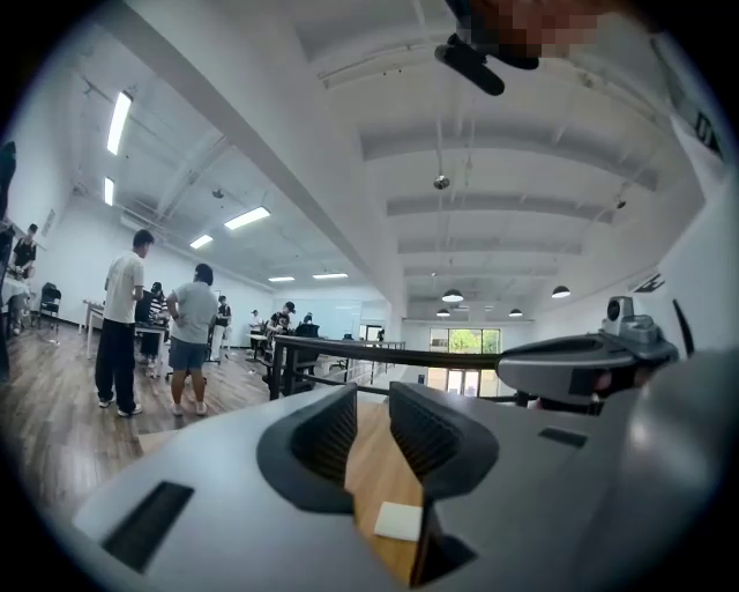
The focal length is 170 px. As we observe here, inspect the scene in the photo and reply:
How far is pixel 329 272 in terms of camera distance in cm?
555.1

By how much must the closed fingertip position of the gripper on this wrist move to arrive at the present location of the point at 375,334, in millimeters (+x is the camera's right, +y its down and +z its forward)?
(198, 1096, 5122)

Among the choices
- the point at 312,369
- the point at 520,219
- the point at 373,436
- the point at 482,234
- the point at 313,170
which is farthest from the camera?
the point at 482,234

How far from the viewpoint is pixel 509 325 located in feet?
17.296

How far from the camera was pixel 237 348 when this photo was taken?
497.5cm

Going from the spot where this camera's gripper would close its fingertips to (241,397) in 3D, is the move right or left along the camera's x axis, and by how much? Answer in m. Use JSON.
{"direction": "left", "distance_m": 1.860}

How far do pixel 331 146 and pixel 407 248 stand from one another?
342.8 centimetres

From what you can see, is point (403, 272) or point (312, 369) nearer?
point (312, 369)

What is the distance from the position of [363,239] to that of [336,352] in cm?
178.0

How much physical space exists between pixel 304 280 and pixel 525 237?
7.056 meters

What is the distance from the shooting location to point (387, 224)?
3507 mm

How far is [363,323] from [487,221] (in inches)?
170.26

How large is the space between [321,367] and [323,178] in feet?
7.414

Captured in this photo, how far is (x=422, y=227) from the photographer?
3794 millimetres

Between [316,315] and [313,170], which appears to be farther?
[316,315]

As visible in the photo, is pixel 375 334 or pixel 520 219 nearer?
pixel 520 219

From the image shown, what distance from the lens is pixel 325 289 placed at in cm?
569.6

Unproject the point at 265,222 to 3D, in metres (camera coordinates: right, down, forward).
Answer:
(-2.458, -1.766, 3.568)

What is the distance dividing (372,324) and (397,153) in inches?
173.10

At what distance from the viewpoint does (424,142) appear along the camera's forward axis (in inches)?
71.98

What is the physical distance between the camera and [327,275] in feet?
17.590

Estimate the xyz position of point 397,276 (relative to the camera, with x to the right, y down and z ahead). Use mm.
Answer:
(826, -585, 4935)

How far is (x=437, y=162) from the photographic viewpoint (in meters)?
2.189

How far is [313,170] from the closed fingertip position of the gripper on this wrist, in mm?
1665

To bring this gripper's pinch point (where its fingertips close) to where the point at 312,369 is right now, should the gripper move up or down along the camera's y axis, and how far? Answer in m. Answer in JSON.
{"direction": "down", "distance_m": 0.793}

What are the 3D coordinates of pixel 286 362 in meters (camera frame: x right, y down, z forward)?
(-0.574, 0.457, 1.109)

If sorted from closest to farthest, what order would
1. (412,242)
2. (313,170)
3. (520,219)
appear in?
(313,170)
(520,219)
(412,242)
